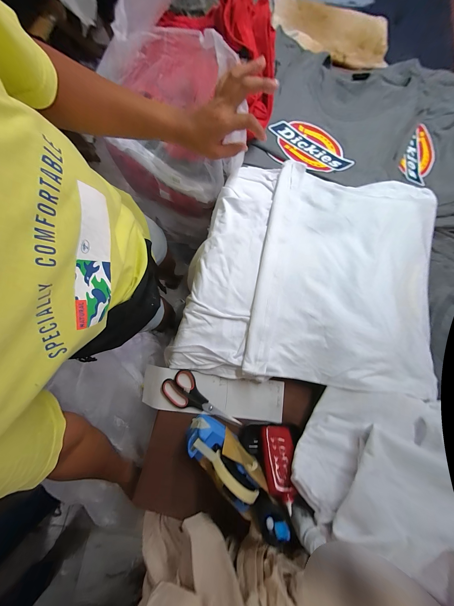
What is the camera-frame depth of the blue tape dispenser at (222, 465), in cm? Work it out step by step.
Opposite edges: (191, 422), (257, 498)
Physical span parallel to the image plane ~ 17.4 cm
Apparent span = sqrt((257 - 191)**2 + (498 - 422)**2) = 101 px
Focal length ~ 200 px
Distance = focal length * physical span / apparent span = 200 * 17.4 / 101 = 34.5 cm
